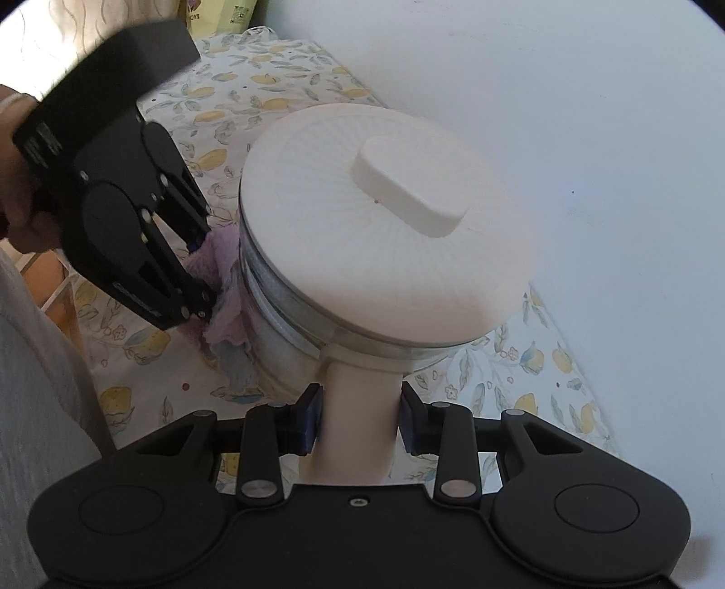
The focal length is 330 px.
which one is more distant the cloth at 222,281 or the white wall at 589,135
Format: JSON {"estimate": "white wall"}
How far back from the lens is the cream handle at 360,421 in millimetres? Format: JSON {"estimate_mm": 123}
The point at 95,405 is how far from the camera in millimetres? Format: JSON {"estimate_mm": 210}
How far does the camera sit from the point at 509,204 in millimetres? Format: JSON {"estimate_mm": 154}
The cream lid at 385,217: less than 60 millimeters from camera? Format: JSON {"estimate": false}
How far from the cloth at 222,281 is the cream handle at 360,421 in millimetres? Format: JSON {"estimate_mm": 143}
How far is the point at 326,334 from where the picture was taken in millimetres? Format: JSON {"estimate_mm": 123}
